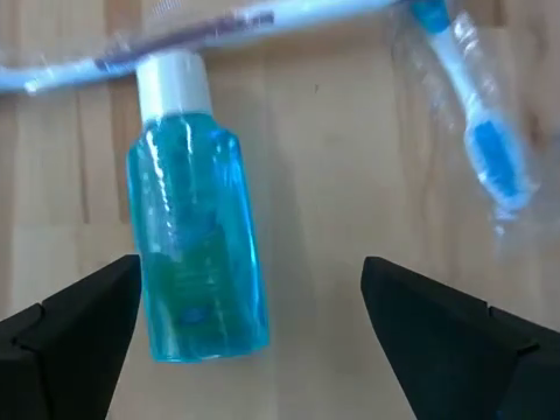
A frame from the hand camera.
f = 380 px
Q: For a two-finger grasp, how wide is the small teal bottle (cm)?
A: Around 3.4 centimeters, I'd say.
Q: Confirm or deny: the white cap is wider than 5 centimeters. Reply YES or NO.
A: NO
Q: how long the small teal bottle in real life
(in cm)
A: Around 9.0 centimeters long.
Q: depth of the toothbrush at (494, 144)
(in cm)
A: 12.1 centimeters or so.
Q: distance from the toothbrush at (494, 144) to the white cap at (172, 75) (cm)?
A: Roughly 10.5 centimeters.
